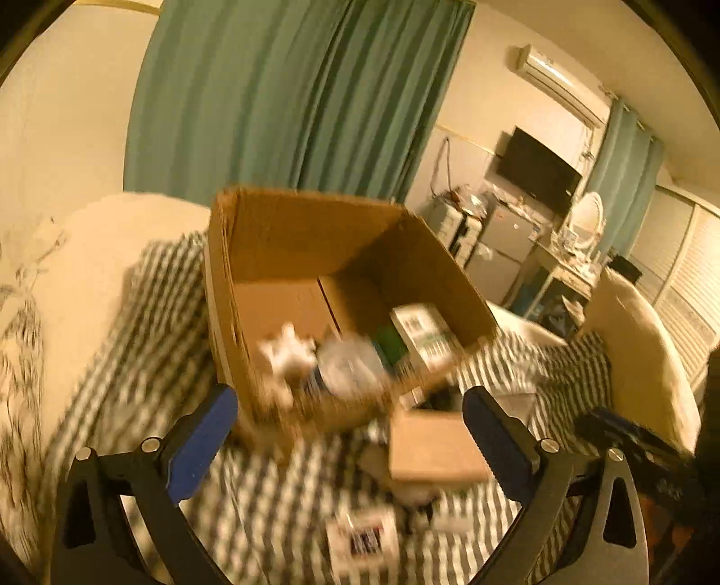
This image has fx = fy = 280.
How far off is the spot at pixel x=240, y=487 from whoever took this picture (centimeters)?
~20.0 cm

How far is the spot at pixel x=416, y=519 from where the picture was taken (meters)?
~0.212 m

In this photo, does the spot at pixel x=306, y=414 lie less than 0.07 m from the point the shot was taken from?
no

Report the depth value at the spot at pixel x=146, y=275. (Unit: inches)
~11.9 in

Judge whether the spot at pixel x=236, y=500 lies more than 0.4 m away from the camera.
no

